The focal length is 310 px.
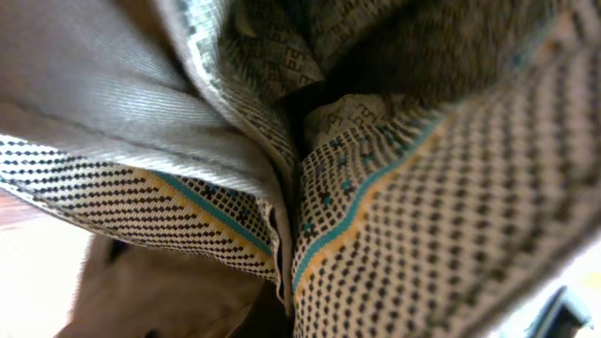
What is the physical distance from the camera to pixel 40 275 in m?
0.219

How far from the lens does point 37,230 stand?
206 millimetres

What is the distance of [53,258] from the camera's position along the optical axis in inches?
8.63

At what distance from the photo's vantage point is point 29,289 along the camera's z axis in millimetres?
218

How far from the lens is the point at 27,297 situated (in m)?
0.219

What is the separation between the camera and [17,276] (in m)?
0.210
